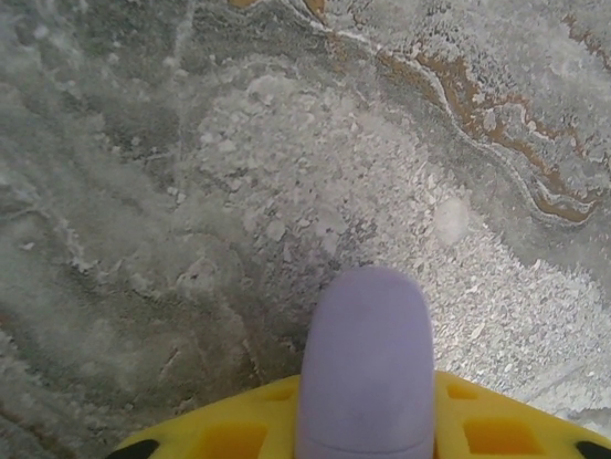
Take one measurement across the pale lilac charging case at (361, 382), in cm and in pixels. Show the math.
Real size ≈ 1.9 cm
Opposite edges: (301, 382), (433, 382)
Size in pixels = 433 - 301 = 132 px
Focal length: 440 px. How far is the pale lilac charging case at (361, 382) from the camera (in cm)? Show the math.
Distance from the camera = focal length · real size / size in pixels = 440 · 1.9 / 132 = 6.3 cm
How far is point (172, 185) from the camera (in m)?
0.08
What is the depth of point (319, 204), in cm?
9.3
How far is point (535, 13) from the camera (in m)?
0.12
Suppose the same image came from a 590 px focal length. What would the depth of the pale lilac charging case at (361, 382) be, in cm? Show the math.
Distance from the camera = focal length · real size / size in pixels = 590 · 1.9 / 132 = 8.5 cm
